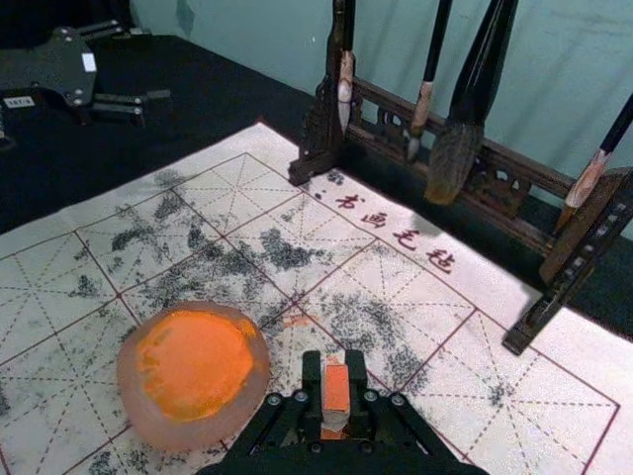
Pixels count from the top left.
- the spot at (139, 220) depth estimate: 0.373 m
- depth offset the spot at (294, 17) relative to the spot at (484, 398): 0.267 m
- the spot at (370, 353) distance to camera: 0.272 m
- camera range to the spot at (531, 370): 0.261 m
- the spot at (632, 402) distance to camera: 0.244 m
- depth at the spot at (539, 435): 0.232 m
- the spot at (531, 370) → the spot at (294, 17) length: 0.490 m
